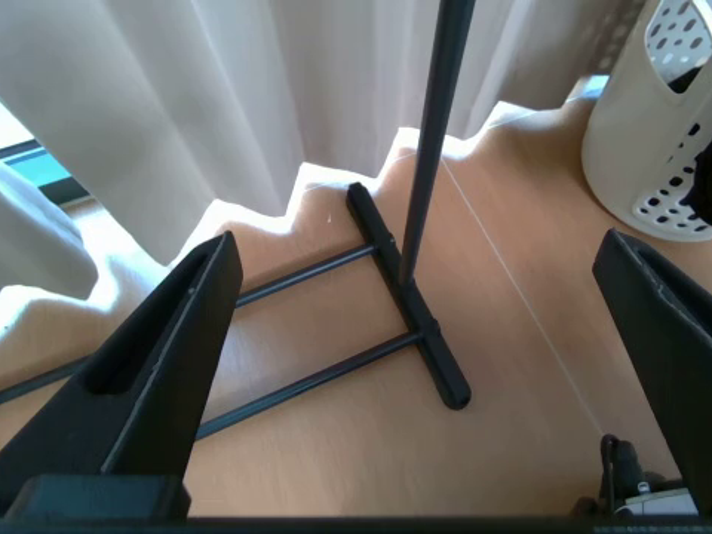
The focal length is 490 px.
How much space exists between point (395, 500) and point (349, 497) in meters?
0.064

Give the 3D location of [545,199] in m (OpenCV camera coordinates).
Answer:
(0.342, -0.122, 0.859)

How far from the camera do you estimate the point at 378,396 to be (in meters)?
0.726

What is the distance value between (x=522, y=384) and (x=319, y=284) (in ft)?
1.167

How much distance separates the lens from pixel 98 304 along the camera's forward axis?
0.794 m

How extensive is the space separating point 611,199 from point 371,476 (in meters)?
0.600

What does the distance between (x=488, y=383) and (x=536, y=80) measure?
0.528 metres

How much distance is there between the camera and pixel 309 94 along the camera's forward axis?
2.237 feet

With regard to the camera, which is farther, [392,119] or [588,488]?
[392,119]

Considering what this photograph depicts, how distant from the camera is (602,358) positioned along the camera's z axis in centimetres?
73.9

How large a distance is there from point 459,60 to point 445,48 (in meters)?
0.017

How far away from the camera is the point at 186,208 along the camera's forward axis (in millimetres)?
741

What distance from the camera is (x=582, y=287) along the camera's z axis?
787 millimetres

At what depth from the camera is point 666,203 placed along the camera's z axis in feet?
2.351

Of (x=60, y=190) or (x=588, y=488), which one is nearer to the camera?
(x=588, y=488)

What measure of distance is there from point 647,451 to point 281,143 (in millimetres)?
699

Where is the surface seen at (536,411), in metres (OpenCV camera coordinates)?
(0.270, 0.216, 0.709)

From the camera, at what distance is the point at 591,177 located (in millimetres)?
837

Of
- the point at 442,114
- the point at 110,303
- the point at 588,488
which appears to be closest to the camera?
the point at 442,114

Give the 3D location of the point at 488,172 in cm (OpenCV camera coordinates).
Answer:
(24.6, -17.4, 88.4)

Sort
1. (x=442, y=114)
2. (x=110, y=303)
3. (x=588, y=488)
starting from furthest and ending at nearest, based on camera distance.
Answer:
(x=110, y=303) > (x=588, y=488) > (x=442, y=114)

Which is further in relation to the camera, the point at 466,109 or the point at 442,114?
the point at 466,109

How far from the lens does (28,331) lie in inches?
30.63
